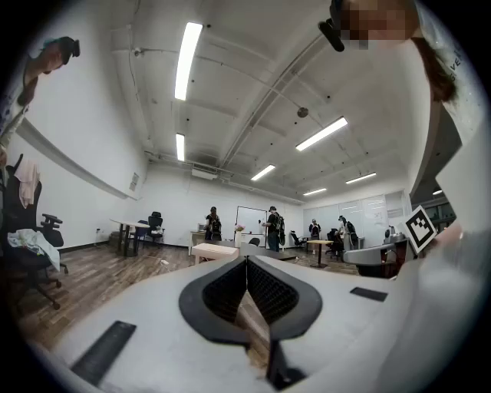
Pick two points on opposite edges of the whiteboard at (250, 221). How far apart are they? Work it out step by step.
Actual span ≈ 82.8 cm
Edge pixels: (249, 232), (252, 209)
Apparent span = sqrt((252 - 249)^2 + (232 - 209)^2) = 23 px
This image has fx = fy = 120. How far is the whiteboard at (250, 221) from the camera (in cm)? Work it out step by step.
Distance = focal length * actual span / apparent span = 120 * 82.8 / 23 = 432.0 cm
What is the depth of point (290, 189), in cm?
590.1
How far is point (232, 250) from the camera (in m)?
0.862
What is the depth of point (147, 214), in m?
3.552
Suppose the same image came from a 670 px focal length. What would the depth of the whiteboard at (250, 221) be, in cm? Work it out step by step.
Distance = focal length * actual span / apparent span = 670 * 82.8 / 23 = 2412.0 cm
